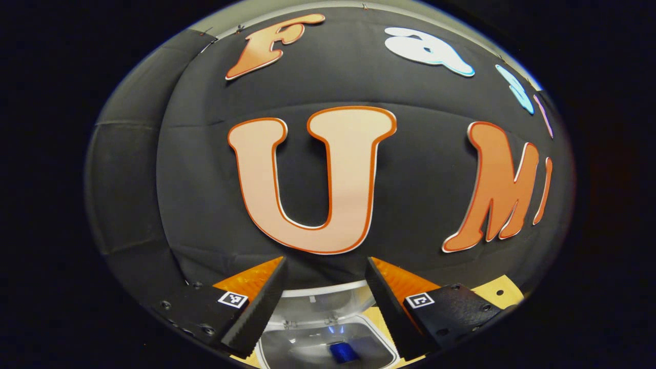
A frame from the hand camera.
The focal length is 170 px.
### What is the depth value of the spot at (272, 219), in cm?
31.3 centimeters.

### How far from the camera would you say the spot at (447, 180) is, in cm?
22.8 centimeters.

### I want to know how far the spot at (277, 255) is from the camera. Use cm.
37.8 centimeters.

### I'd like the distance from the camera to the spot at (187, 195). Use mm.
346 millimeters.

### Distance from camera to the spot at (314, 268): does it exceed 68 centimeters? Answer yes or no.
No.

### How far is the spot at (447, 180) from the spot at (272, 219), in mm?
342 millimeters.

